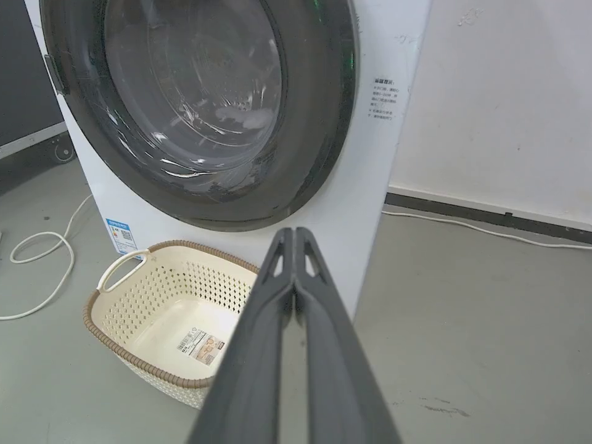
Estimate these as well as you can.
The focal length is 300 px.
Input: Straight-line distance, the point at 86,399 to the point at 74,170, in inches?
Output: ~40.1 inches.
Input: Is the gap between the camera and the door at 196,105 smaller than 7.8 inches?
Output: Nope.
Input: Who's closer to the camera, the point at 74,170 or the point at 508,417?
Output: The point at 508,417.
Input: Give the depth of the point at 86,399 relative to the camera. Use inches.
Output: ~19.9 inches.
